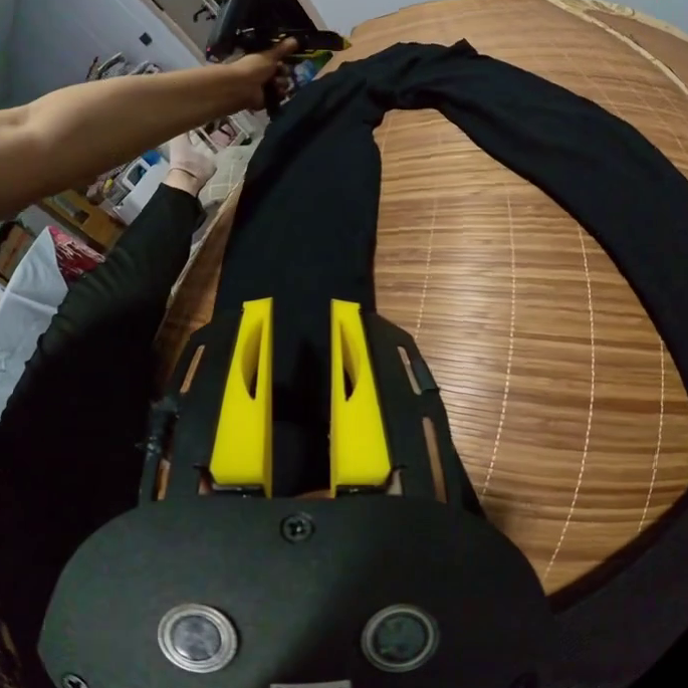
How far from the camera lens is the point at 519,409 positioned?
0.584 feet

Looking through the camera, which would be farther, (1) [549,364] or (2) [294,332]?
(2) [294,332]

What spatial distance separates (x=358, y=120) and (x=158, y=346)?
50.0cm

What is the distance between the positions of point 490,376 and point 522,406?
0.033 metres

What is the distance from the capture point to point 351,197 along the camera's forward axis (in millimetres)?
311

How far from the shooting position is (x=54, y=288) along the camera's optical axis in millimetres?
801

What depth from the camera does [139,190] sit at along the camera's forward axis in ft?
6.621

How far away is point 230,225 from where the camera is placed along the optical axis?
421 millimetres

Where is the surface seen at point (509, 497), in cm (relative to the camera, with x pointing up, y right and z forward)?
(-10.5, 11.5, 15.9)

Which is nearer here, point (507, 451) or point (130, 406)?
point (507, 451)

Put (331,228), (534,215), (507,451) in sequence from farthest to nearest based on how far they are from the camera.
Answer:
(331,228) → (534,215) → (507,451)

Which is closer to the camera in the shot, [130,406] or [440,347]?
[440,347]

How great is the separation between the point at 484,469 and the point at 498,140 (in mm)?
343

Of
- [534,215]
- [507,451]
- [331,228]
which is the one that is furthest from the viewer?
[331,228]

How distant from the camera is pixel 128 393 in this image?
1.013 ft

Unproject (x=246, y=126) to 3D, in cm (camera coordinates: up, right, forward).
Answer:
(229.1, -97.1, 226.9)

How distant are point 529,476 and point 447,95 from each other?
460 mm

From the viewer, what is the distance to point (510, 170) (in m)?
0.245

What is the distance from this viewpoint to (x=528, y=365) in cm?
18.5

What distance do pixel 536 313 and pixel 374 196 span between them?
0.221 metres

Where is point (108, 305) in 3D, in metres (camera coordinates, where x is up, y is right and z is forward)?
(0.048, -0.331, 0.305)

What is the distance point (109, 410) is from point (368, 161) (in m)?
0.477

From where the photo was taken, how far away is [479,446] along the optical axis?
0.181m
